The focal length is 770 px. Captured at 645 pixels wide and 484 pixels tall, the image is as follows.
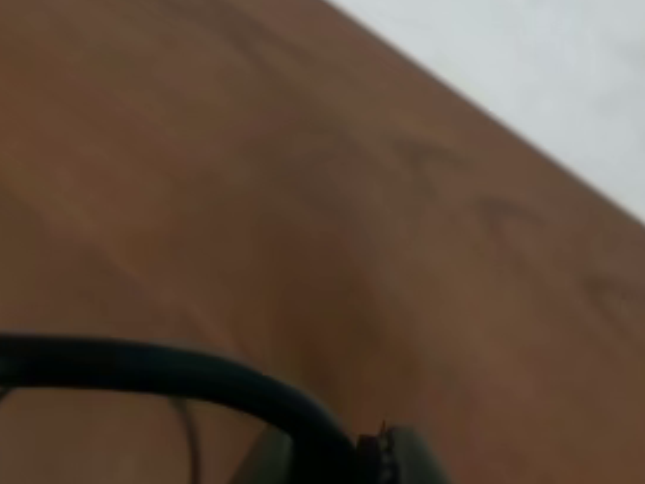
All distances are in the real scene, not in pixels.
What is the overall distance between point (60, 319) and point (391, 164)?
0.980ft

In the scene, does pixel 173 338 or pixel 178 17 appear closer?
pixel 173 338

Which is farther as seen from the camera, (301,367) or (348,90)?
(348,90)

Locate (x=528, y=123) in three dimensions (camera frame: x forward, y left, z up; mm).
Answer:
(714, -194, 112)

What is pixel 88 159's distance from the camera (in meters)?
0.563

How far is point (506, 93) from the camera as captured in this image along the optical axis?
70.2cm

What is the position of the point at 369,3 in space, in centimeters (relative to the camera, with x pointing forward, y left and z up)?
(70.9, -4.5, 22.4)

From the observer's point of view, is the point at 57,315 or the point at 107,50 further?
the point at 107,50

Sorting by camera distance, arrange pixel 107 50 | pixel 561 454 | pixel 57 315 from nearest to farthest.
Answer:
pixel 57 315 → pixel 561 454 → pixel 107 50

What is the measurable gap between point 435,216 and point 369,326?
126mm

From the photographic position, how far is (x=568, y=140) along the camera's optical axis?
2.317 feet

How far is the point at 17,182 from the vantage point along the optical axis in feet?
1.764

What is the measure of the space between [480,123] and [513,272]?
154 mm

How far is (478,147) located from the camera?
70.1 centimetres

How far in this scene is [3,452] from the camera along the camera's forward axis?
45.8cm

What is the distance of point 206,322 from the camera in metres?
0.536

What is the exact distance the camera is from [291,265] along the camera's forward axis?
57.9 cm

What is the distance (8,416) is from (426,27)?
1.549 ft

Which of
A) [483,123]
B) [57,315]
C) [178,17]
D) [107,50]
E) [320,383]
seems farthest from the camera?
[483,123]

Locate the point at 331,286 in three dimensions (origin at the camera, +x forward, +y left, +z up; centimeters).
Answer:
(58.0, -0.8, -3.3)

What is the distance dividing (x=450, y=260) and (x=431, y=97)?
171 millimetres

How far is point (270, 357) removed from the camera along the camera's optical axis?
538mm

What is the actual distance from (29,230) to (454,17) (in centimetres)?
40.0
